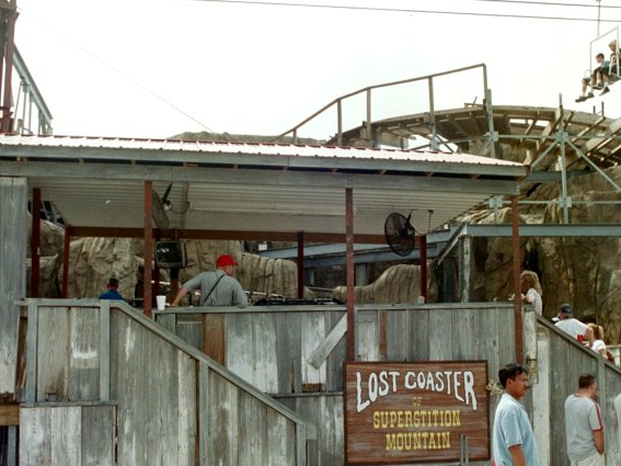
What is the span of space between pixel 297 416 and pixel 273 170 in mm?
2810

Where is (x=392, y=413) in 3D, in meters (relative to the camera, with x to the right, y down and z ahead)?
(0.97, 2.15, 10.09)

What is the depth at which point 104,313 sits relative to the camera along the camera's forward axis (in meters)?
8.89

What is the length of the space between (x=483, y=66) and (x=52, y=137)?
10.8 metres

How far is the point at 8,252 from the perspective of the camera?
30.2 ft

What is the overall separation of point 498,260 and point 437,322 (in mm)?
10793

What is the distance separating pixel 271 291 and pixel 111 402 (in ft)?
47.3

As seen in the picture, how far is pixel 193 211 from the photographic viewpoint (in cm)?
1274

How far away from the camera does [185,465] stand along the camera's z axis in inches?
348

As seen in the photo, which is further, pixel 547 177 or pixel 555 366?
pixel 547 177

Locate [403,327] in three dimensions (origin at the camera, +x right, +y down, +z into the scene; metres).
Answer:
(1.13, 1.15, 10.38)

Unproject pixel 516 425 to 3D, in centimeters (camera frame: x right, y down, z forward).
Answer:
(160, 150, 661)

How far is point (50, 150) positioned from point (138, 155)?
93 centimetres

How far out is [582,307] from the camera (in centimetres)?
1980

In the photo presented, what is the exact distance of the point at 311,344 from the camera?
1017 cm

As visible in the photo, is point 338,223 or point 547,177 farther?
point 547,177

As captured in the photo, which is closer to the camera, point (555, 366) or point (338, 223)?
point (555, 366)

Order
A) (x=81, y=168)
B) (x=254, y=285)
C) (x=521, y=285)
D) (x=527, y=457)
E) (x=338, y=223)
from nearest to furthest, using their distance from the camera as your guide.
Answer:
(x=527, y=457), (x=81, y=168), (x=521, y=285), (x=338, y=223), (x=254, y=285)

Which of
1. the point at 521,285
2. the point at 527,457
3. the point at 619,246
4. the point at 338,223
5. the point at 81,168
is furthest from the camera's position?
the point at 619,246

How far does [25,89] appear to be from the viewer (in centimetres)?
2323

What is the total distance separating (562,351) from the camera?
36.1 ft

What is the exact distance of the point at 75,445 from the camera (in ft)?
28.4

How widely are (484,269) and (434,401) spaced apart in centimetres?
1117
